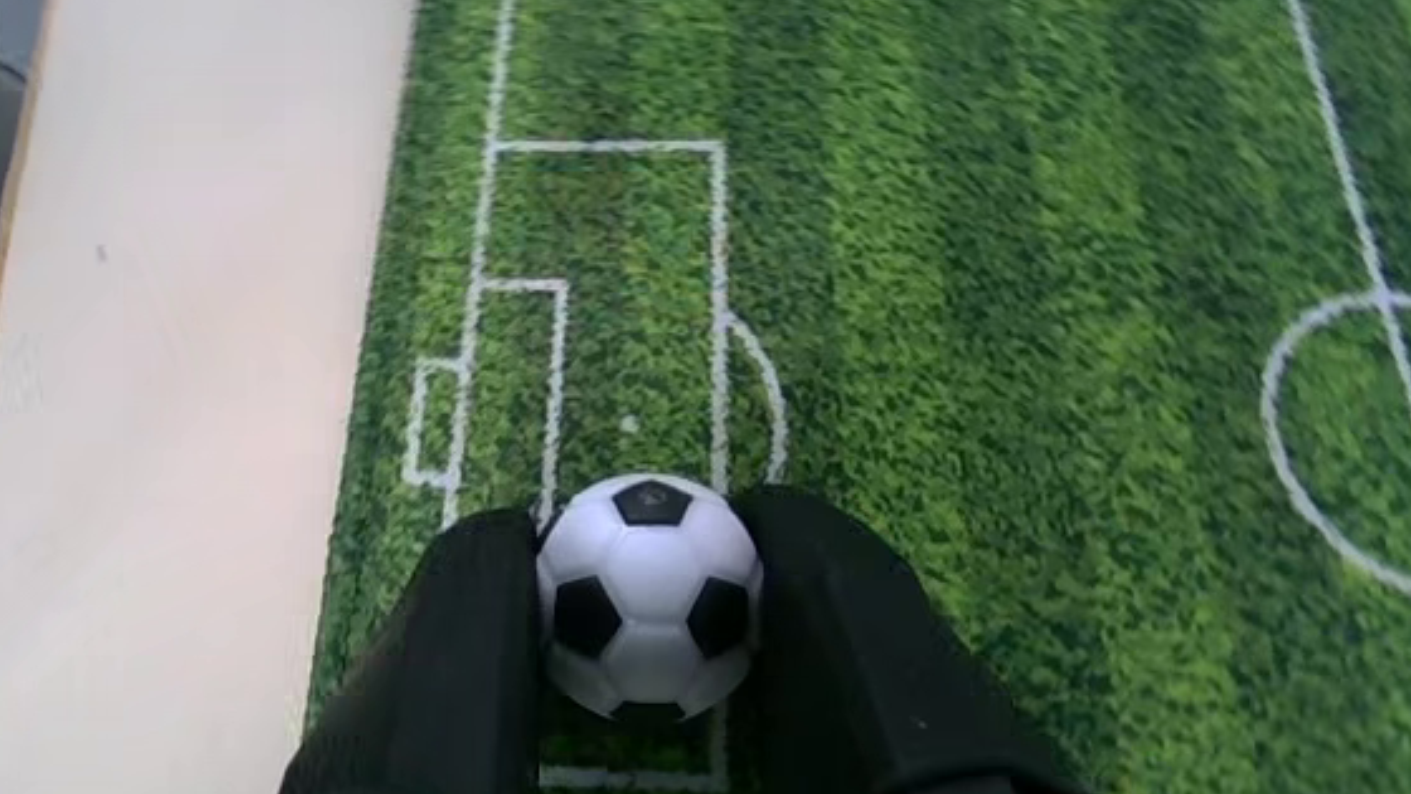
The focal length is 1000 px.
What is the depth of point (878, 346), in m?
0.107
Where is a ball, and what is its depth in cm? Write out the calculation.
Position in the image: (651, 596)
Edges: (650, 475), (650, 704)
Apparent span = 704 - 475 = 229 px
Physical span ≈ 1.9 cm
Distance from the camera = focal length × physical span / apparent span = 1000 × 1.9 / 229 = 8.3 cm
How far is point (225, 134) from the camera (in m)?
0.129
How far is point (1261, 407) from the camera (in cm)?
10.2
